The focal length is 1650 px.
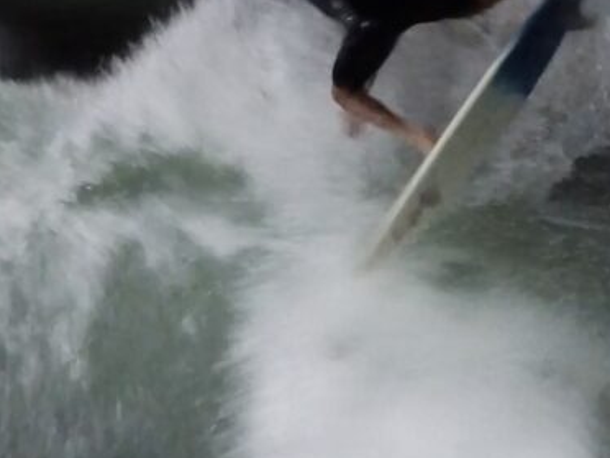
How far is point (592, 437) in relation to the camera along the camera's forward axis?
5.97 m

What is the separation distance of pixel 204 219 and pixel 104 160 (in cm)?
130

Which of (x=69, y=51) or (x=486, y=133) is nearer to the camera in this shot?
(x=486, y=133)

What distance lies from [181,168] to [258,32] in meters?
4.31

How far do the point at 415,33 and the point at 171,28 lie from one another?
7.96 feet

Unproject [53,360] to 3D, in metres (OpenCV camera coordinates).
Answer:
(-1.07, 0.55, 6.96)

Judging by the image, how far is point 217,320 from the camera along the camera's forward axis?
23.6 ft

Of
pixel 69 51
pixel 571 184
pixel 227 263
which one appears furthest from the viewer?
pixel 69 51

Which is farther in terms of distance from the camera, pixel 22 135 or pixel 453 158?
pixel 22 135

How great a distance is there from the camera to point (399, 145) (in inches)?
390

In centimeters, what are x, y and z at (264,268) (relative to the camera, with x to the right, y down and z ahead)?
(-19, 18, 775)

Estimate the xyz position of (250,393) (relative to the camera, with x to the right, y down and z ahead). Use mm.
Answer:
(-219, 650, 6559)

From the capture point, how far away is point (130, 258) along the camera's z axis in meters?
7.80

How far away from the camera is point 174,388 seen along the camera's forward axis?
22.0ft

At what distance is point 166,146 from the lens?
994 centimetres

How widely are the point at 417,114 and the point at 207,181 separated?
8.76 ft

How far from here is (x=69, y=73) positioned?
721 inches

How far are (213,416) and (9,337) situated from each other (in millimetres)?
1209

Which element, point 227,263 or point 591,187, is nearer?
point 227,263

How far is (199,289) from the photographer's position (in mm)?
7501

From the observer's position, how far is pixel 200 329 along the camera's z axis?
7133 mm

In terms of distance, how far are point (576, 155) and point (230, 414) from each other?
4.80 meters

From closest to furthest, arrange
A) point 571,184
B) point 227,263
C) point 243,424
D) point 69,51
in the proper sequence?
point 243,424 → point 227,263 → point 571,184 → point 69,51
